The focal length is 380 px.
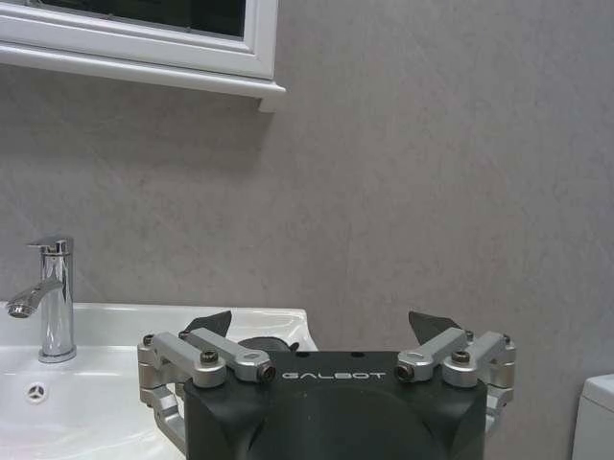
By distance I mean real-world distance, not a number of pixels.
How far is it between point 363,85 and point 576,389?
85.4 centimetres

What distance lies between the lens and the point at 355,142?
71.8cm

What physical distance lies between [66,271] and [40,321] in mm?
120

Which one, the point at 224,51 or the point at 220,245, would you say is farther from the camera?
the point at 220,245

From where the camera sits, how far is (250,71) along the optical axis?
56.1 centimetres

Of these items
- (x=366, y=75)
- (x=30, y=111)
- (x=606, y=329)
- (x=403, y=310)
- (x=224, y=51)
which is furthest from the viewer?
(x=606, y=329)

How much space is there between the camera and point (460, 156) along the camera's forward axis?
2.511ft

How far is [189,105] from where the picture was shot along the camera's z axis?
2.131 feet

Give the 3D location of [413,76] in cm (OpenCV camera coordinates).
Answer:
(21.8, -31.1, 72.9)

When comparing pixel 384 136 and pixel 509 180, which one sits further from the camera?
pixel 509 180

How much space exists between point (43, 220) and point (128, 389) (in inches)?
12.41

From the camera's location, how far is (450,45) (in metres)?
0.739

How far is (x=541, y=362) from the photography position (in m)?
0.847

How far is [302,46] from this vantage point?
2.231ft

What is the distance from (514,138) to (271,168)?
0.524 m

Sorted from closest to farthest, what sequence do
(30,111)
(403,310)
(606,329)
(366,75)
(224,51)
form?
1. (224,51)
2. (30,111)
3. (366,75)
4. (403,310)
5. (606,329)

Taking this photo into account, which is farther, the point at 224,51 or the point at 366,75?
the point at 366,75

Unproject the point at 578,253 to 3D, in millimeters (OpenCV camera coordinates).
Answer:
(632, 45, 842)

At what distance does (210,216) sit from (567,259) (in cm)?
79.0

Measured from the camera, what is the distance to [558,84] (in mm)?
795

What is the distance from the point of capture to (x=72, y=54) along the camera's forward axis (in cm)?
50.9

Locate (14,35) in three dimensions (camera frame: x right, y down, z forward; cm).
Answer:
(-38.4, -26.6, 49.3)

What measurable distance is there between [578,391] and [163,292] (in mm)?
960
